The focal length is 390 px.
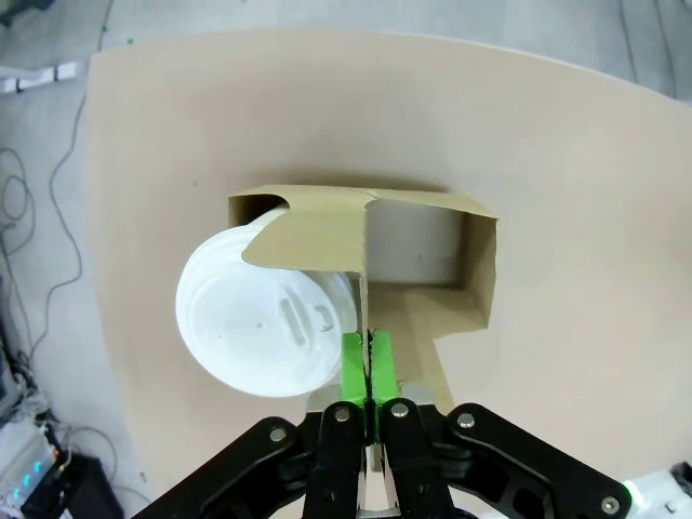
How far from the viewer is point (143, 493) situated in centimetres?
159.3

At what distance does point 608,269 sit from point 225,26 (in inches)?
52.41

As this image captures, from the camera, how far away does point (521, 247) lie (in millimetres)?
373

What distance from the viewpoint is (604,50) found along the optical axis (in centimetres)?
107.9

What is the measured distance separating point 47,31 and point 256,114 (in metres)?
1.69

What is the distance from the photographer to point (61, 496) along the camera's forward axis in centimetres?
119.9

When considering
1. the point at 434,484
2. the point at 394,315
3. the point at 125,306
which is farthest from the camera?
the point at 125,306

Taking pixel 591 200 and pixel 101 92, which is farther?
pixel 591 200

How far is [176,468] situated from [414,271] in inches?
15.88

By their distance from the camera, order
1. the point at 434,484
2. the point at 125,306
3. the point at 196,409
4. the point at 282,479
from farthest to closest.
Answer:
the point at 196,409, the point at 125,306, the point at 282,479, the point at 434,484

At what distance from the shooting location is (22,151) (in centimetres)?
119.3

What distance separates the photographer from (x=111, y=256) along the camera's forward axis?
370 mm

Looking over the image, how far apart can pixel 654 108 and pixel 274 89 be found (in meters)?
0.43

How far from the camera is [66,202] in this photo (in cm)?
124.9

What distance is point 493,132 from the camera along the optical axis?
0.34m

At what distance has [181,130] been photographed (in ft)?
1.11

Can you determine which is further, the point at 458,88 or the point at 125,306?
the point at 125,306

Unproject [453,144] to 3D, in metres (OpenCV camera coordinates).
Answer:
(0.101, -0.113, 0.346)

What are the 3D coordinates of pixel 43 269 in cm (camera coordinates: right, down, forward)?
(-127.7, 1.9, 131.2)

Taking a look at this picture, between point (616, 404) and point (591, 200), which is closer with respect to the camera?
point (591, 200)

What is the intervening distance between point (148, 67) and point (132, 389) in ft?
1.20

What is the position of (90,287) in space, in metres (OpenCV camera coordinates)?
(-1.015, 0.087, 1.329)

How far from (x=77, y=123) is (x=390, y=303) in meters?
1.47
